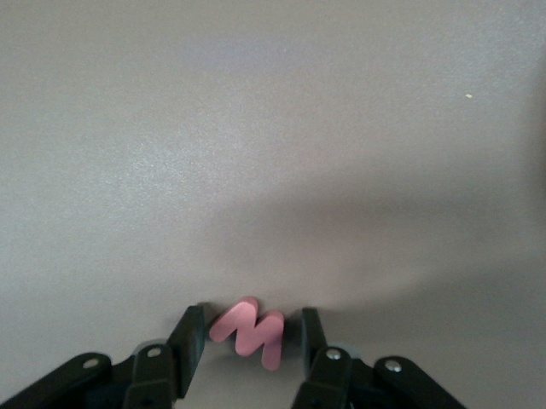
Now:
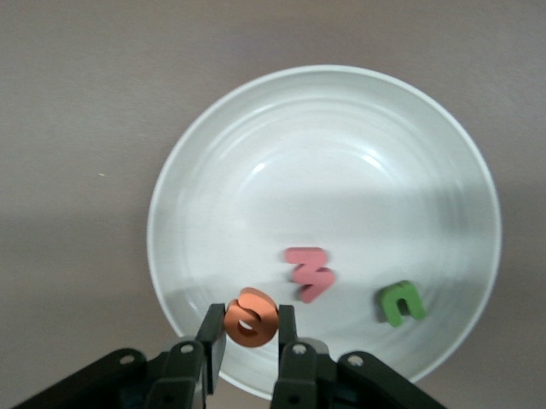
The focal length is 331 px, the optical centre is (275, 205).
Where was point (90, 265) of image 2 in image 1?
[472, 235]
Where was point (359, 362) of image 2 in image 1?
on the gripper
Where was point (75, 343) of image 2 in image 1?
[467, 361]
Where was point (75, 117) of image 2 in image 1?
[416, 27]
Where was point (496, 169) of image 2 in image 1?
out of view
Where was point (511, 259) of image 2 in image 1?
out of view
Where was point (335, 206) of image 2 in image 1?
out of view
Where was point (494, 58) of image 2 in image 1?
out of view
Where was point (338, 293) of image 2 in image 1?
out of view
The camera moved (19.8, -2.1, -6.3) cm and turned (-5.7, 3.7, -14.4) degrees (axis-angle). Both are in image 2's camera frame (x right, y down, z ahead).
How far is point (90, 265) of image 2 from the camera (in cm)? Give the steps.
Same point in image 1: (472, 235)
Lens distortion: small
Corrected for the turn = (472, 235) rotated by (5.7, -3.7, 14.4) degrees = (434, 245)
Parallax in x = 434 - 90 = 344 px
Pixels from centre = 434 - 275 = 159 px
Depth = (focal length * move right - pixels from centre * move ahead) / parallax = (331 * 19.8 - 159 * (-6.3)) / 344 = (6553.8 - (-1001.7)) / 344 = 7555.5 / 344 = 22.0 cm
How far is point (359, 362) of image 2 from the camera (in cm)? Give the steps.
Same point in image 1: it moves with the camera, so can't triangulate
Depth by eye ≈ 10.7 cm
